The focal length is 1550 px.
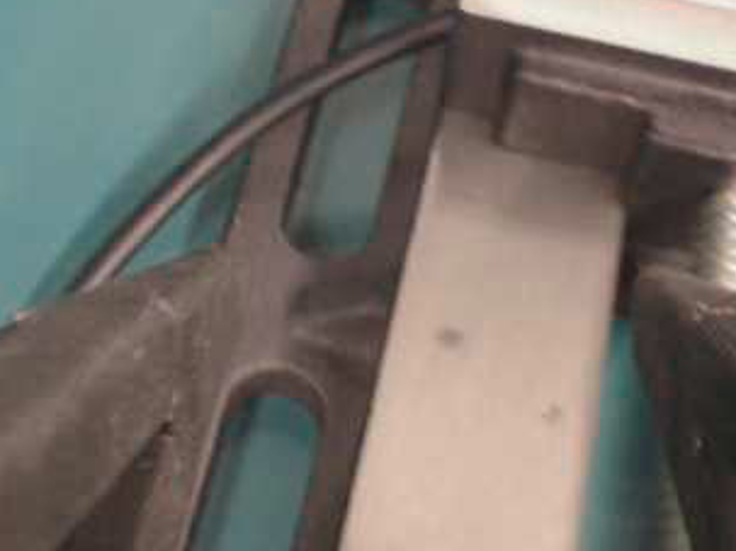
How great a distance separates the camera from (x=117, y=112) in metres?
0.30

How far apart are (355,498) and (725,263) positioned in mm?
68

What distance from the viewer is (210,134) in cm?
29.8

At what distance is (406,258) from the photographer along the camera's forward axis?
0.838 feet

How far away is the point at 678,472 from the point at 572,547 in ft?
0.29

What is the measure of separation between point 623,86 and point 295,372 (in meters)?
0.07

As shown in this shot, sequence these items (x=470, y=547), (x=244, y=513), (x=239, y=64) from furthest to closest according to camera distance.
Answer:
1. (x=239, y=64)
2. (x=244, y=513)
3. (x=470, y=547)

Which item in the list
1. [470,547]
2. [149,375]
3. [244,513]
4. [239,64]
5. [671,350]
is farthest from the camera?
[239,64]

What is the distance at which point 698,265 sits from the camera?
244 millimetres

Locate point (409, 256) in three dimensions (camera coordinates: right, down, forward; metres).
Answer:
(0.007, -0.003, 0.256)

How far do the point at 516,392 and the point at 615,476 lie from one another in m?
0.04

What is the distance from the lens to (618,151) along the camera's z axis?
26.0cm

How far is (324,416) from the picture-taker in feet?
0.86

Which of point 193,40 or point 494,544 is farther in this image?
point 193,40

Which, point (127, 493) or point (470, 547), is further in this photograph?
point (470, 547)

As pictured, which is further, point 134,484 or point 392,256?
point 392,256

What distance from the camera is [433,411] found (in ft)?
0.79

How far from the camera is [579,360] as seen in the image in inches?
9.78

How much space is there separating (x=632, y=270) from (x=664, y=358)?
0.12m

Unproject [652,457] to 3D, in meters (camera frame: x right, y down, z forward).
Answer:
(0.050, 0.032, 0.271)

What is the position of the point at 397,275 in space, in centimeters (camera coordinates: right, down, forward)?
(0.5, 0.0, 26.9)

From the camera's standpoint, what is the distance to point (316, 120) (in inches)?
11.73

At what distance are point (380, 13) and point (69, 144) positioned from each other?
2.75 inches
